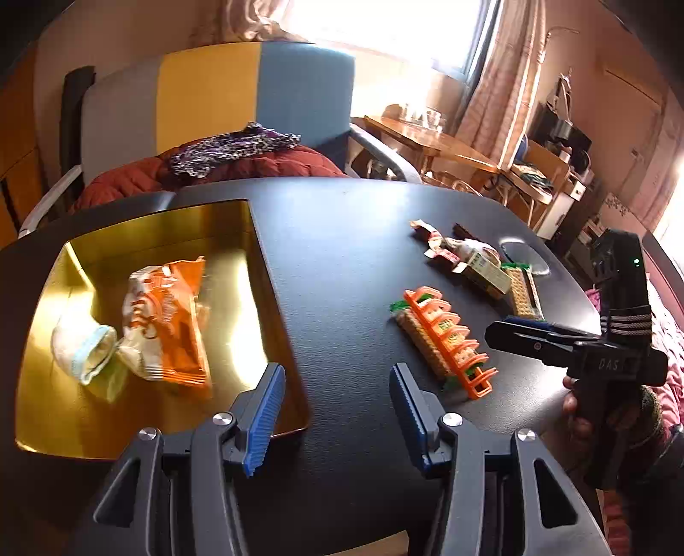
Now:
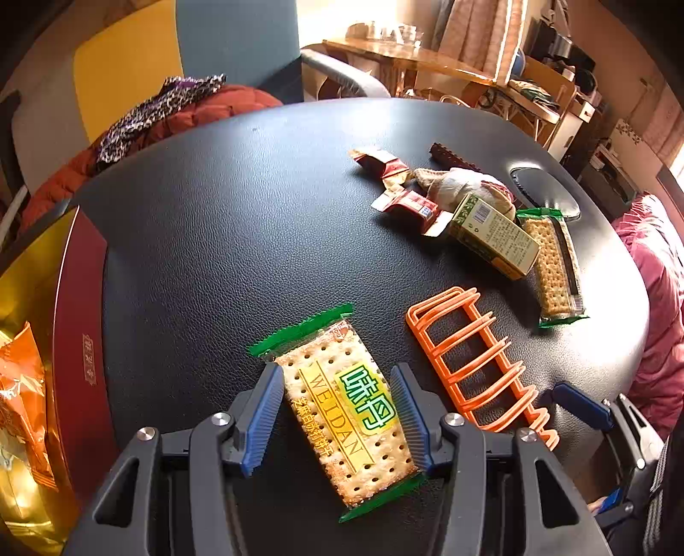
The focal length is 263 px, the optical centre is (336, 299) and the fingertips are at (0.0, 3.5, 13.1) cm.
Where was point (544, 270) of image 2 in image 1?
[515, 294]
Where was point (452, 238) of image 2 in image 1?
[466, 277]
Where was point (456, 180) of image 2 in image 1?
[469, 246]
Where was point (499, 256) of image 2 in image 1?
[490, 284]
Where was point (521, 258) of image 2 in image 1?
[502, 285]
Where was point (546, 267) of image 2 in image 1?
[517, 293]
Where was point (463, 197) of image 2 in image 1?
[472, 254]
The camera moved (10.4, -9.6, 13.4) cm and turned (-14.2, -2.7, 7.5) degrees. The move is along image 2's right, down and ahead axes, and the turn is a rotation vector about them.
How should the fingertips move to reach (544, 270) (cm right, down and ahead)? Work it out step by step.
Same point in image 1: (515, 294)
Lens distortion: noticeable, but triangulation still works here
Corrected for the turn = (515, 294) rotated by (14.2, 2.7, -7.5) degrees = (536, 199)
Disparity in y = 199 - 270 = -71 px
Pixels from centre = 199 - 299 = -100 px
Depth = (focal length * move down - pixels from centre * move ahead) / disparity = (263 * (-9.6) - (-100) * 13.4) / (-71) = (-2524.8 - (-1340)) / (-71) = -1184.8 / (-71) = 16.7 cm
Right of the camera ≈ 17.2 cm
Down from the camera ≈ -2.4 cm
Offset = (right, down, depth) - fingertips = (17.2, -2.4, 16.7) - (0.0, 3.5, 13.1) = (17.2, -5.9, 3.6) cm
Would the fingertips close on that exact spot? no
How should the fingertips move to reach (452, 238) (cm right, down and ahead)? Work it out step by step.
Same point in image 1: (466, 277)
Lens distortion: small
Corrected for the turn = (466, 277) rotated by (14.2, 2.7, -7.5) degrees = (482, 187)
Disparity in y = 187 - 238 = -51 px
Pixels from centre = 187 - 299 = -112 px
Depth = (focal length * move down - pixels from centre * move ahead) / disparity = (263 * (-9.6) - (-112) * 13.4) / (-51) = (-2524.8 - (-1500.8)) / (-51) = -1024 / (-51) = 20.1 cm
Right of the camera ≈ 9.7 cm
Down from the camera ≈ -5.1 cm
Offset = (right, down, depth) - fingertips = (9.7, -5.1, 20.1) - (0.0, 3.5, 13.1) = (9.7, -8.6, 7.0) cm
Would the fingertips close on that exact spot? no
